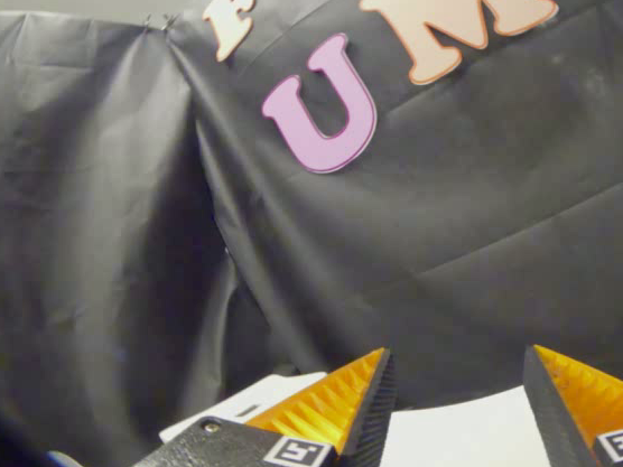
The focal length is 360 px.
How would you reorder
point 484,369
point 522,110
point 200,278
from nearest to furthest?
point 522,110 < point 484,369 < point 200,278

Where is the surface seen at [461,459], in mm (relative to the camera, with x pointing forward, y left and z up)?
(342, -139, -336)

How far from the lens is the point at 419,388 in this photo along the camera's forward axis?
0.71m

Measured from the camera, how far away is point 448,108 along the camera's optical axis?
1.994 feet

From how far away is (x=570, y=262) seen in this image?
19.42 inches

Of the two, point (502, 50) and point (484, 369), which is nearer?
point (502, 50)

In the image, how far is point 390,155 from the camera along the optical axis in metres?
0.70

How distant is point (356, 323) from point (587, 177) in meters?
0.58

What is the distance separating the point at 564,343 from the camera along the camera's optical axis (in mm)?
513

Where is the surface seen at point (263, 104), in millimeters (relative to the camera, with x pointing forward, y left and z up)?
(918, 152, 379)

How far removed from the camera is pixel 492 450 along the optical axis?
336 mm

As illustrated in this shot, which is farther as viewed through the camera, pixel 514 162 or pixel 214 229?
pixel 214 229

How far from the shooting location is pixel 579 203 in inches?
18.61

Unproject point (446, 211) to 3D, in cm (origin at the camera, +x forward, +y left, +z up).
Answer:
(62.4, -24.5, 4.6)

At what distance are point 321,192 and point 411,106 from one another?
292 mm

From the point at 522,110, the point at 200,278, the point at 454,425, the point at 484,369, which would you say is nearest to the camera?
the point at 454,425

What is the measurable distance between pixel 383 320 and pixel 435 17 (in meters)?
0.75

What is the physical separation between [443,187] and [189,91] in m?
0.96

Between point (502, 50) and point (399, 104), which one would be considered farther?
point (399, 104)

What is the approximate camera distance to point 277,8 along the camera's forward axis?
2.924ft

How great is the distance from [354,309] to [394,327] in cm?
10.0

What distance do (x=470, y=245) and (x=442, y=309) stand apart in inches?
6.22

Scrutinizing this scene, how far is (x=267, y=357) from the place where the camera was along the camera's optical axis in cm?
79.5
